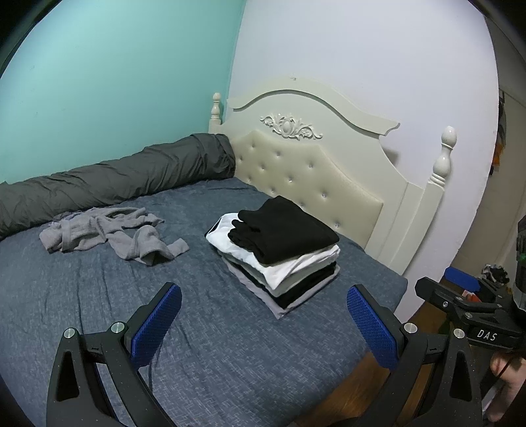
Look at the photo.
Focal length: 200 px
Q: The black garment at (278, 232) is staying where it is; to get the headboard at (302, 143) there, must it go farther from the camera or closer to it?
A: Closer.
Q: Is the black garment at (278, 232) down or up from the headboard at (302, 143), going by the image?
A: Down.
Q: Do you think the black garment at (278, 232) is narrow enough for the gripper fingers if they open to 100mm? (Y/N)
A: N.
